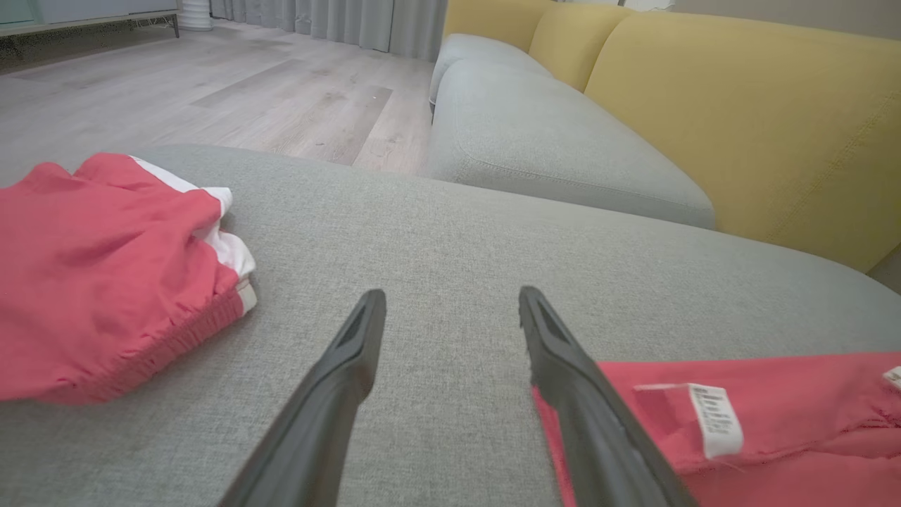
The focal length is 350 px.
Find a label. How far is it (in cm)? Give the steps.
Location: (718, 420)
Opposite edges: (709, 387), (726, 454)
Apparent size = sqrt((726 - 709)^2 + (454 - 387)^2) = 69 px
Physical size ≈ 3.7 cm
Distance from the camera = focal length * physical size / apparent size = 350 * 3.7 / 69 = 18.8 cm
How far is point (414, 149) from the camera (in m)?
1.479
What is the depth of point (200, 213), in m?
0.218
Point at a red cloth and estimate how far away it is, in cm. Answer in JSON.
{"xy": [814, 403], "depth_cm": 18.4}
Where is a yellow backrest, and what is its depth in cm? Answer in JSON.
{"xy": [761, 101], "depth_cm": 66.5}
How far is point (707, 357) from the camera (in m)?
0.240
